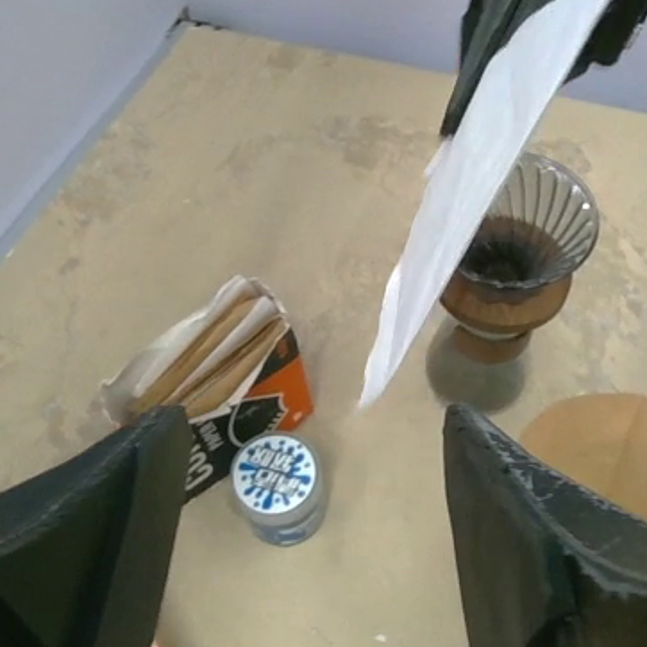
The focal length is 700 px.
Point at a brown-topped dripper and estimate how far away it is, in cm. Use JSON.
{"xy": [508, 288], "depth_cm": 42.6}
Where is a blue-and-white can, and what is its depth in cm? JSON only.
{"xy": [277, 476], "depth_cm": 49.2}
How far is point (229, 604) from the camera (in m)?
0.509
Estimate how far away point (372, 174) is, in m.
0.754
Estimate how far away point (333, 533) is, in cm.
53.6
